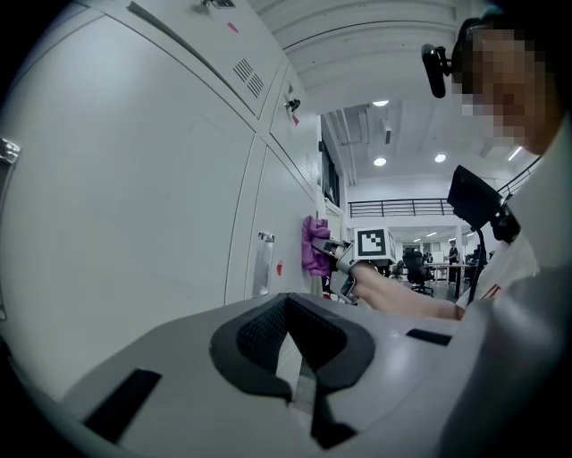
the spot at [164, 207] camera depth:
0.09 metres
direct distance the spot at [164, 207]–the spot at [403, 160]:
7.30 metres
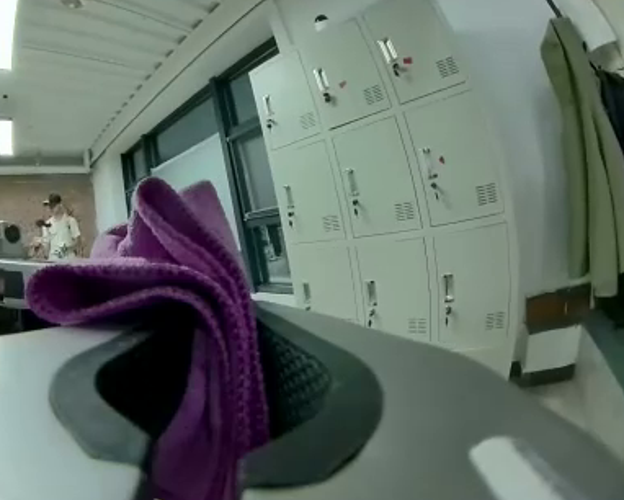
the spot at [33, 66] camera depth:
0.85 metres
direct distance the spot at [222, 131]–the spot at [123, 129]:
1.74 metres
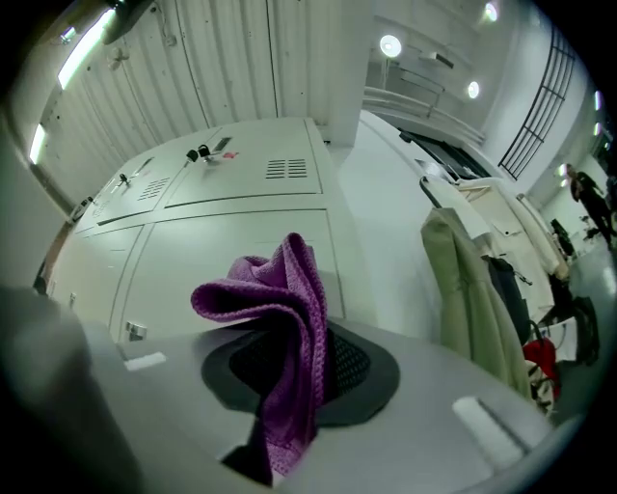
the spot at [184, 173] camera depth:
0.24 metres
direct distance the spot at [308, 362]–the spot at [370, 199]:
0.97 metres
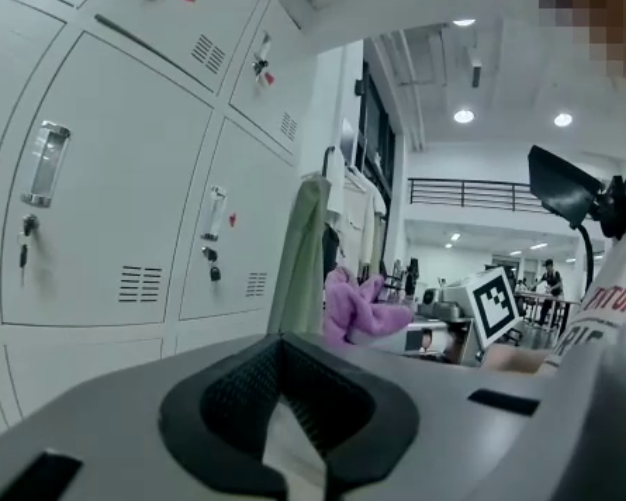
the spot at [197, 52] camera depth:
0.27 metres
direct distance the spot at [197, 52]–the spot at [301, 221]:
0.89 metres
